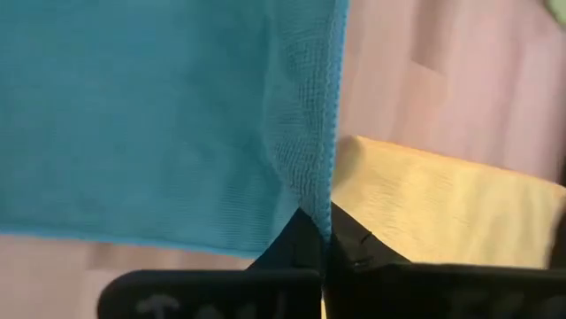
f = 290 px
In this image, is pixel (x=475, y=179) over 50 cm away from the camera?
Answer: No.
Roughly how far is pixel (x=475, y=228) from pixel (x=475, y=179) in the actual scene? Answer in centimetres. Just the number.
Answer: 4.4
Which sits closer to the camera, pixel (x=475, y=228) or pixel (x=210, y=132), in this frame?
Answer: pixel (x=210, y=132)
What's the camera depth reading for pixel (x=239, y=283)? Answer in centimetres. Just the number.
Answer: 3.5
